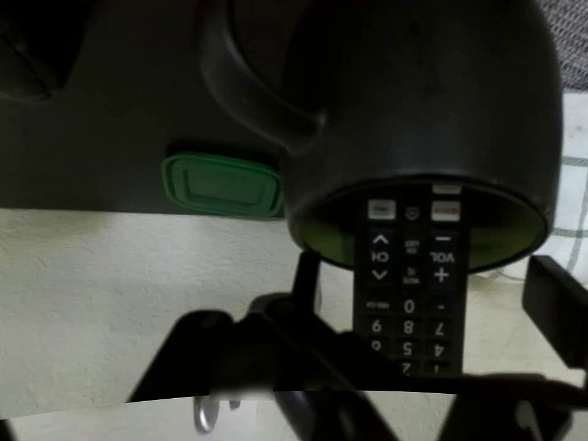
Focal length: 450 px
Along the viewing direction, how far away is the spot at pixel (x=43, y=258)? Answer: 42.5 centimeters
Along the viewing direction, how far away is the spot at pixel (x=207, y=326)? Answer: 11.0 centimeters
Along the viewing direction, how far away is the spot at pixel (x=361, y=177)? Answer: 10.4 centimeters
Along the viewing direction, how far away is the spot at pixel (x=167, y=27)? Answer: 21.9 centimeters
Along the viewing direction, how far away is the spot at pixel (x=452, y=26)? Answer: 11.2 centimeters
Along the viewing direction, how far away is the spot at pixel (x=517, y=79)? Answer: 11.2 centimeters
